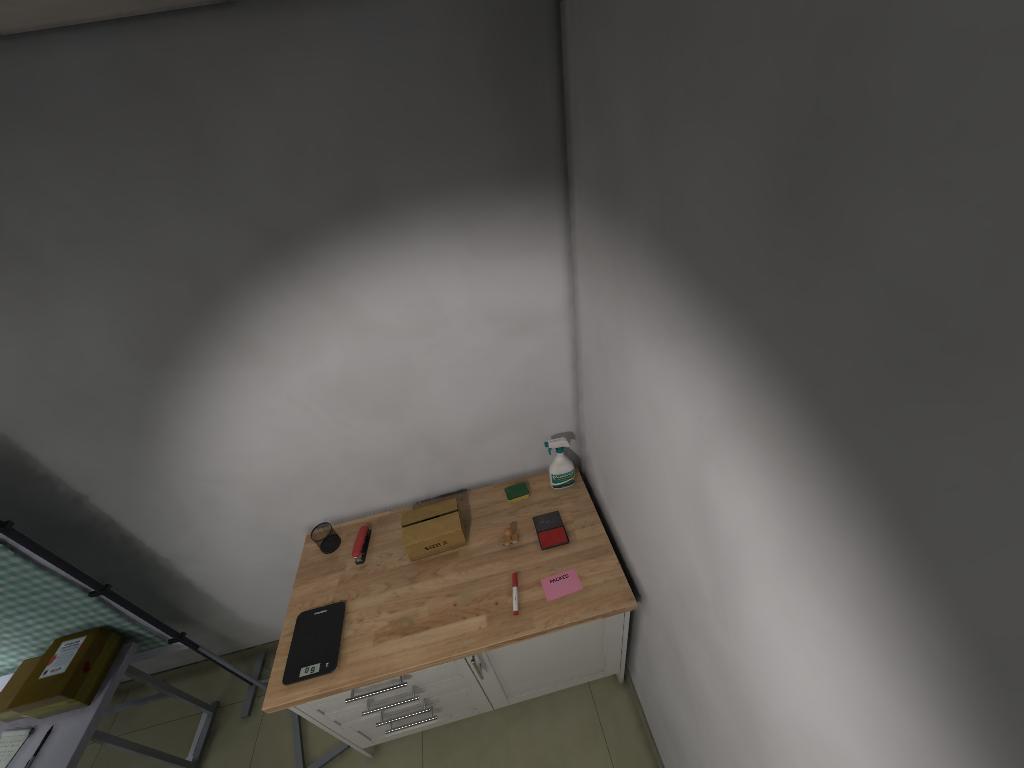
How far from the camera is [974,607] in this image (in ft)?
1.079

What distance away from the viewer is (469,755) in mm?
1714

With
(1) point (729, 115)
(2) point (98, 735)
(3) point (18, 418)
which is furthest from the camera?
(2) point (98, 735)

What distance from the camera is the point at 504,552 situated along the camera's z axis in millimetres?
1471

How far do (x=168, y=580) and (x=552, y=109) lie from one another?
2.332m

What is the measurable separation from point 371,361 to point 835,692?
1.270 meters

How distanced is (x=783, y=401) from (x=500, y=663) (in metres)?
1.450

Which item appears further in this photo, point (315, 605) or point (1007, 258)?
point (315, 605)

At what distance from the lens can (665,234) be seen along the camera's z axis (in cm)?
66.3

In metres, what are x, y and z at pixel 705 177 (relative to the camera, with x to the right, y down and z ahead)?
(0.264, -0.282, 0.533)

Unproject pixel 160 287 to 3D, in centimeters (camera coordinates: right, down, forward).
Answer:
(-93.5, -25.7, 103.9)

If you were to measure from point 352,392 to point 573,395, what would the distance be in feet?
2.675

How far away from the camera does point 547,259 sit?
3.944ft

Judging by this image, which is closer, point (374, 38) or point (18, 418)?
point (374, 38)

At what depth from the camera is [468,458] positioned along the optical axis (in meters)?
1.627

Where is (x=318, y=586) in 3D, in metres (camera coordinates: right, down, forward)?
(-0.727, 0.761, 1.466)

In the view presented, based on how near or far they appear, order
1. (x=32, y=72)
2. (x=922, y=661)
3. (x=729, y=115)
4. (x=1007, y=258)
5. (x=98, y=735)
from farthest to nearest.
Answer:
(x=98, y=735) → (x=32, y=72) → (x=729, y=115) → (x=922, y=661) → (x=1007, y=258)

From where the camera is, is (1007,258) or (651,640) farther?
(651,640)

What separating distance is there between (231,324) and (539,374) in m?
0.978

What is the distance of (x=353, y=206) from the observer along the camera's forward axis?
1018 mm

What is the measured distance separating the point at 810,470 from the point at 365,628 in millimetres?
1409

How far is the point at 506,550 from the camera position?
4.844 feet

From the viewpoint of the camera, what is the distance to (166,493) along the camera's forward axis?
1428mm
